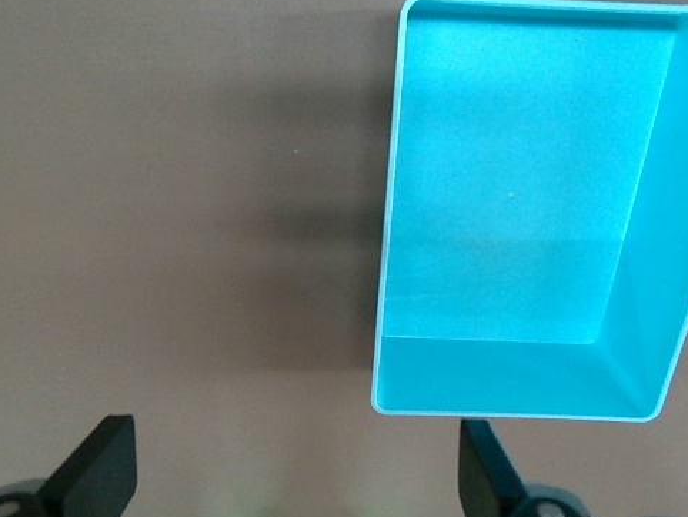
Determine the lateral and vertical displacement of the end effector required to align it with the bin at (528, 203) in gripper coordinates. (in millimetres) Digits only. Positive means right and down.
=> [182, -47]
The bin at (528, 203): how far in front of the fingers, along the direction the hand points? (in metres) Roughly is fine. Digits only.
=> 0.33
